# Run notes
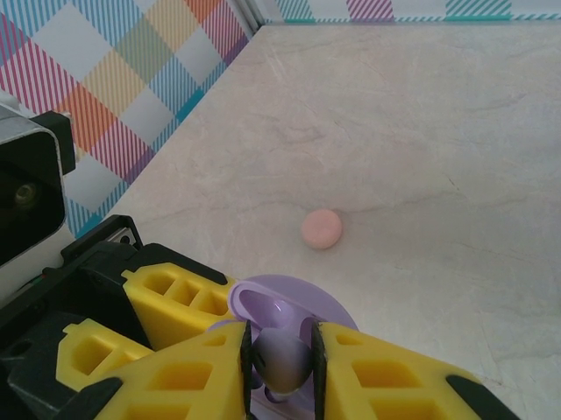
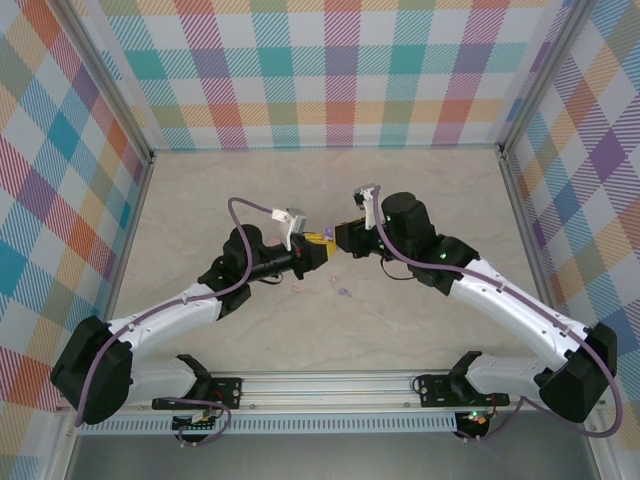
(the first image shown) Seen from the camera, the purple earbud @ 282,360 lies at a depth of 86 mm.
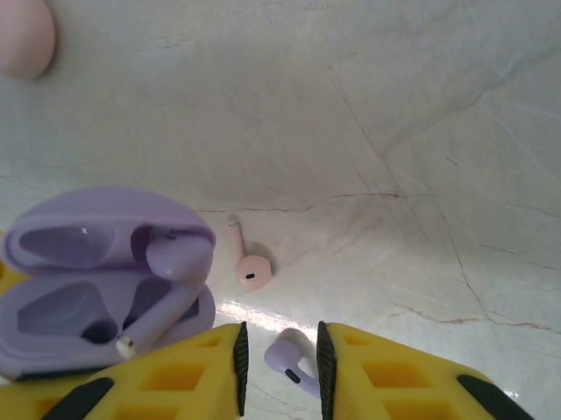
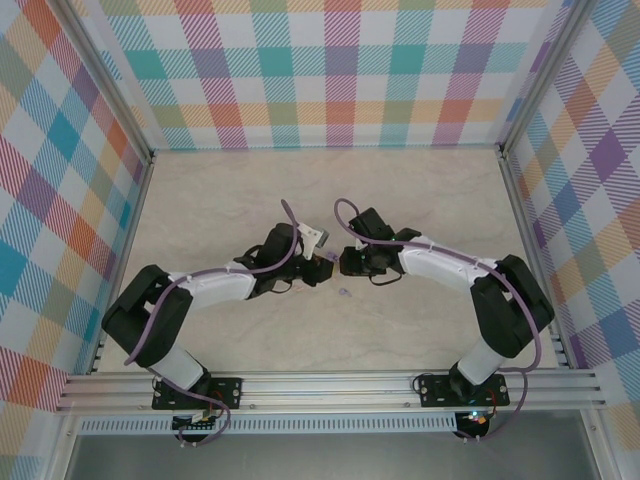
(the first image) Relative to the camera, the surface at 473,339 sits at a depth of 297 mm.
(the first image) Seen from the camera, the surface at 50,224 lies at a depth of 118 mm.
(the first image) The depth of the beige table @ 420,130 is 432 mm.
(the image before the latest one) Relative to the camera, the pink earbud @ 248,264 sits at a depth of 152 mm.
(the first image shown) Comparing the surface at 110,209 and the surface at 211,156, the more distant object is the surface at 110,209.
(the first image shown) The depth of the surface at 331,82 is 553 mm.
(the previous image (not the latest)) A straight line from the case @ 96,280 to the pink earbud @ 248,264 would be 78 mm long.
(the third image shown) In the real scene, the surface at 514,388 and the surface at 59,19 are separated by 279 mm, point to point.
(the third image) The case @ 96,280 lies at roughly 80 mm from the camera.
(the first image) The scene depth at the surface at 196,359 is 69 mm.
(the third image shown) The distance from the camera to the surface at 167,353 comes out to 72 mm.
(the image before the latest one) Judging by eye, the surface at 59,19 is 190 mm from the camera.
